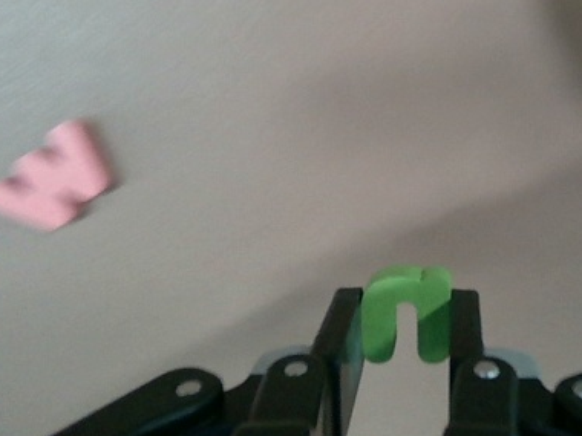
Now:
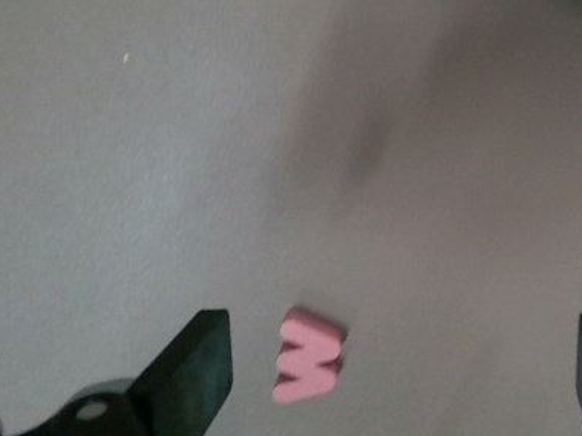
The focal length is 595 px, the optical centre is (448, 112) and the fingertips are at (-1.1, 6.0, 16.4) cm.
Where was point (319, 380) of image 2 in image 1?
[45, 212]
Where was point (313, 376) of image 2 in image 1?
[41, 203]
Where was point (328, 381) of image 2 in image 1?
[54, 220]
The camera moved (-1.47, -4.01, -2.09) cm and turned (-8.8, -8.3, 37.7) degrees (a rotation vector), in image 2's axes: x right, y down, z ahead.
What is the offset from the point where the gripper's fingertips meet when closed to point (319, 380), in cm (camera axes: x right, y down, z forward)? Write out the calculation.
Same point in image 1: (45, 212)
Lens distortion: small
Corrected for the turn = (45, 212) rotated by (8.8, 8.3, -37.7) degrees = (267, 297)
Parallax in y = 297 - 380 = -83 px
Pixels from centre = 297 - 112 = 185 px
Depth = (focal length × move down - pixels from centre × move ahead) / parallax = (595 × (-4.01) - 185 × (-2.09)) / (-83) = (-2385.95 - (-386.65)) / (-83) = -1999.3 / (-83) = 24.1 cm
Right of the camera ≈ -5.3 cm
Down from the camera ≈ 11.0 cm
From the fingertips = (right, down, depth) - fingertips = (-5.3, 11.0, 24.1) - (-1.1, 6.0, 16.4) = (-4.2, 5.0, 7.7) cm
Between the fingers? no
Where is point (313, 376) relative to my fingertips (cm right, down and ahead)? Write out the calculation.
Same point in image 1: (41, 203)
Lens distortion: small
Corrected for the turn = (41, 203) rotated by (8.8, 8.3, -37.7) degrees = (259, 293)
Parallax in y = 293 - 376 = -83 px
Pixels from centre = 293 - 112 = 181 px
Depth = (focal length × move down - pixels from centre × move ahead) / parallax = (595 × (-4.01) - 181 × (-2.09)) / (-83) = (-2385.95 - (-378.29)) / (-83) = -2007.66 / (-83) = 24.2 cm
Right of the camera = (x - centre x) × depth / focal length = (313 - 448) × 24.2 / 595 = -5.5 cm
Down from the camera = (y - centre y) × depth / focal length = (376 - 112) × 24.2 / 595 = 10.7 cm
From the fingertips = (right, down, depth) - fingertips = (-5.5, 10.7, 24.2) - (-1.1, 6.0, 16.4) = (-4.4, 4.7, 7.8) cm
Between the fingers? no
